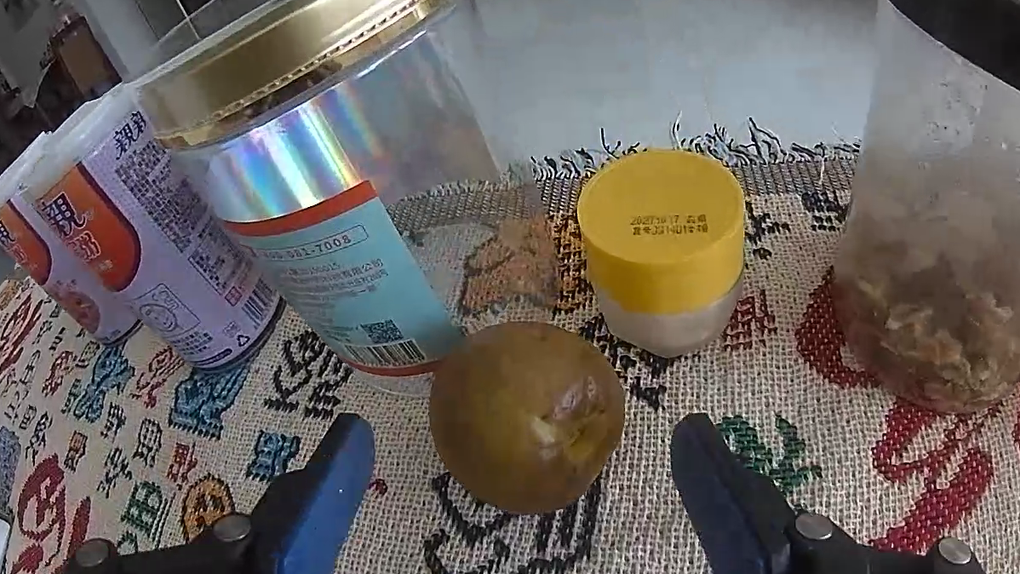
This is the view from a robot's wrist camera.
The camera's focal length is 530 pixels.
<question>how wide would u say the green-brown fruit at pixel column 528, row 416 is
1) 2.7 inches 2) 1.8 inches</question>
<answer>2)</answer>
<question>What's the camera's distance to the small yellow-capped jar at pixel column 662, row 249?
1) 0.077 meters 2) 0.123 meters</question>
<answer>2)</answer>
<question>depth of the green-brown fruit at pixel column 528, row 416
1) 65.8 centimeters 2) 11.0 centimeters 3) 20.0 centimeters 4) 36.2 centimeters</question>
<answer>2)</answer>
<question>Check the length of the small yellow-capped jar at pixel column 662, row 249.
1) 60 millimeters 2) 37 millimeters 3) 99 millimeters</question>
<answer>1)</answer>
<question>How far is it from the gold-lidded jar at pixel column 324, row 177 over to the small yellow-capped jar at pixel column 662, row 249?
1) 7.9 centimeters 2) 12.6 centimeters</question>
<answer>1)</answer>
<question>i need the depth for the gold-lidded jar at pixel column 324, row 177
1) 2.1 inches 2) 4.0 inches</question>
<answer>2)</answer>
